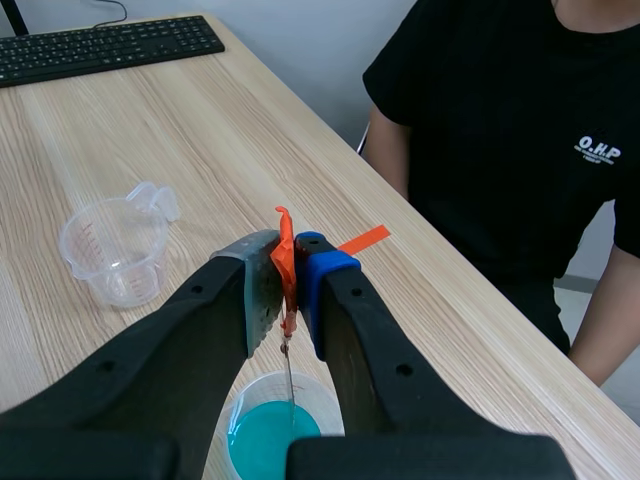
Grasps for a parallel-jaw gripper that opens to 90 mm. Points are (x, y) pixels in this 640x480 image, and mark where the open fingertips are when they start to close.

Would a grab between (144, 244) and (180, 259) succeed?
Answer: Yes

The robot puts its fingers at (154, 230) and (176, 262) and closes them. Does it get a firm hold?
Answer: No

